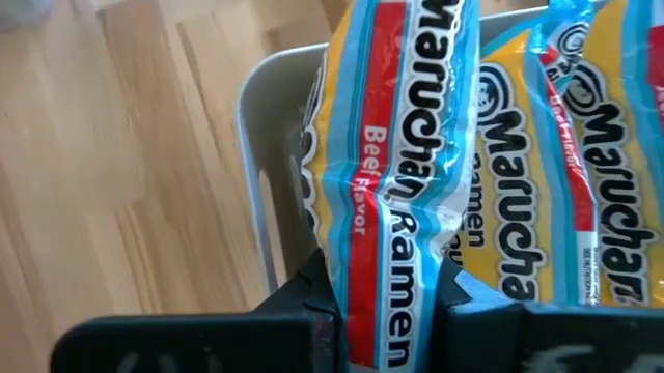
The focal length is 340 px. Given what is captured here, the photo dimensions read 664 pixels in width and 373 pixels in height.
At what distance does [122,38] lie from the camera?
0.206 meters

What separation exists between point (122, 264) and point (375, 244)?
0.660 feet

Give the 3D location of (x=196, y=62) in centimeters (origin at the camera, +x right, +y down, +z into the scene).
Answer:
(-8.8, -7.7, 20.8)

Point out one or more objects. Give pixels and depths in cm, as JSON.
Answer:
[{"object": "yellow-and-red beef packet", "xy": [392, 196], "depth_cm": 6.4}]

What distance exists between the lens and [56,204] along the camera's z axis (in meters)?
0.202

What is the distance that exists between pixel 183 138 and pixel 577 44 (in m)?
0.200

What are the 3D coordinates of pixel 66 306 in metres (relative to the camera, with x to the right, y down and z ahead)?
(-0.164, 0.072, 0.201)

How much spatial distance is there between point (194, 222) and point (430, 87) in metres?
0.181

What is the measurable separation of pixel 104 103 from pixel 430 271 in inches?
8.86

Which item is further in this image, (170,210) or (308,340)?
(170,210)

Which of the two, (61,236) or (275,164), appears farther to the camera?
(61,236)

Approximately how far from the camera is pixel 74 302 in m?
0.201

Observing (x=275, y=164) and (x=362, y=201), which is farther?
(x=275, y=164)

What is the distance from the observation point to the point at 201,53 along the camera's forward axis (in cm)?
20.8

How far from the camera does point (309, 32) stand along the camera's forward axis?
0.693 feet

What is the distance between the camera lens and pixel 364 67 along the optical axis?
6.6 cm

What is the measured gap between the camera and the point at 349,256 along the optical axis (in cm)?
6.2

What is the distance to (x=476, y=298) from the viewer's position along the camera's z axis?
63mm
